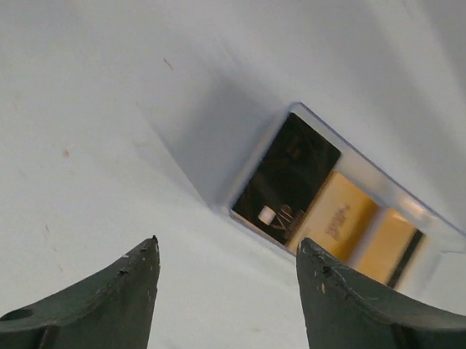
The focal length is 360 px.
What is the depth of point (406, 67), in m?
0.349
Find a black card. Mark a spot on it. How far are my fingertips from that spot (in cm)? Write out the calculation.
Where the fingertips would meet: pixel (227, 247), depth ≈ 14.9 cm
Black card: pixel (300, 158), depth ≈ 26.9 cm
Forward = object depth − fingertip depth = 26.9 − 14.9 = 12.0 cm
Right of the fingertips ≈ 5.4 cm
Down from the fingertips ≈ -5.1 cm
Total distance = √(forward² + right² + down²) = √(12.0² + 5.4² + (-5.1)²) = 14.1 cm
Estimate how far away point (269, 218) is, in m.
0.264
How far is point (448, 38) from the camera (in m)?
0.361
